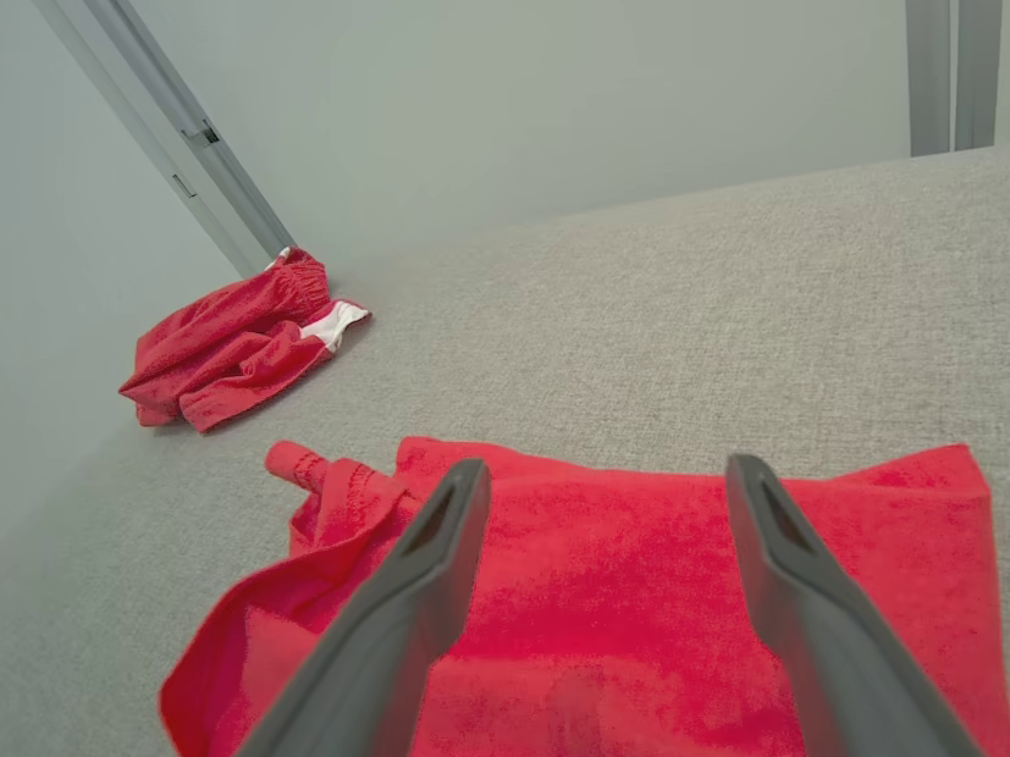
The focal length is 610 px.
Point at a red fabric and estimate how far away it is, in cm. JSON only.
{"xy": [611, 741], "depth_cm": 13.1}
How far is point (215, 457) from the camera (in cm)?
35.7
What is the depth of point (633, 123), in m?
0.69
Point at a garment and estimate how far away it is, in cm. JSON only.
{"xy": [225, 353], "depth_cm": 38.6}
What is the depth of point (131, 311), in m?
0.81
